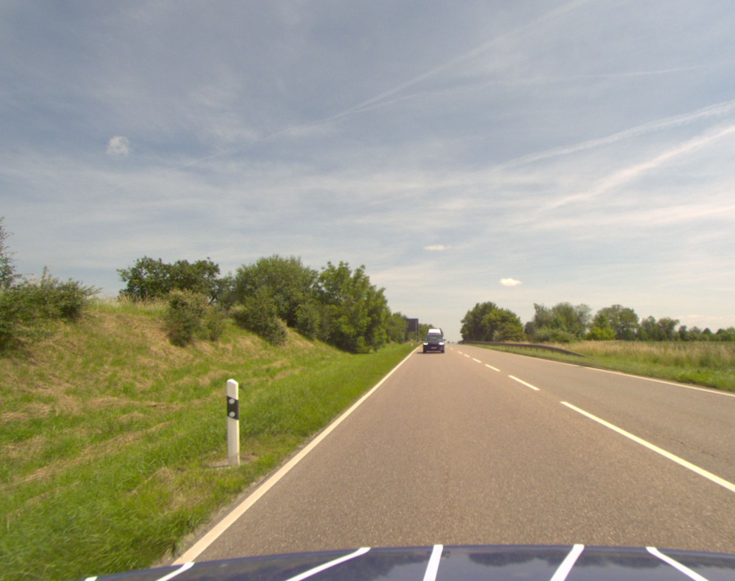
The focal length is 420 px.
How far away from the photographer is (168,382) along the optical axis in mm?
11983

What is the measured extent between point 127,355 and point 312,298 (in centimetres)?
2279

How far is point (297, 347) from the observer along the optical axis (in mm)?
25098

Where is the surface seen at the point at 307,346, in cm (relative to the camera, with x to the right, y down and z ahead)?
(-354, 360, 2704)

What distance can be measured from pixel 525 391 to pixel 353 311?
2632 cm

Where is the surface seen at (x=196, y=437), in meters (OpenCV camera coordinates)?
(-2.82, 2.51, 7.42)

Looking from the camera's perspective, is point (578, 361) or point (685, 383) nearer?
point (685, 383)

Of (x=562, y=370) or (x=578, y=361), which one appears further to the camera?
(x=578, y=361)

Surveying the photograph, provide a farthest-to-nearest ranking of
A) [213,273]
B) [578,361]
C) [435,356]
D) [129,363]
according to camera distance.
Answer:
1. [213,273]
2. [435,356]
3. [578,361]
4. [129,363]

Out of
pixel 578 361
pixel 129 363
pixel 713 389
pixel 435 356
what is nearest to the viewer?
pixel 713 389

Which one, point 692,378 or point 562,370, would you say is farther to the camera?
point 562,370

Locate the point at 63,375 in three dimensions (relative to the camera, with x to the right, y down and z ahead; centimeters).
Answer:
(-632, 189, 997)

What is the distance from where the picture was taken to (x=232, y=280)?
1486 inches

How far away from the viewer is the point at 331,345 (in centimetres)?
3300

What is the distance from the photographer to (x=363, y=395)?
1131cm

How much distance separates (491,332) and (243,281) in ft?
162

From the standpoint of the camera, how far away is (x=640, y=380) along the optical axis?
36.9ft

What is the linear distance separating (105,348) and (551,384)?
40.4 ft

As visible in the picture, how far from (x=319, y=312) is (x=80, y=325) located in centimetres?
2021

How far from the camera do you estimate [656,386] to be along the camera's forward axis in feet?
32.6

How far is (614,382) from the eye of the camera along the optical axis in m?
11.1

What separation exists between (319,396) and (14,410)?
212 inches

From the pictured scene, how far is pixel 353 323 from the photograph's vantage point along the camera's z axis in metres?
35.3
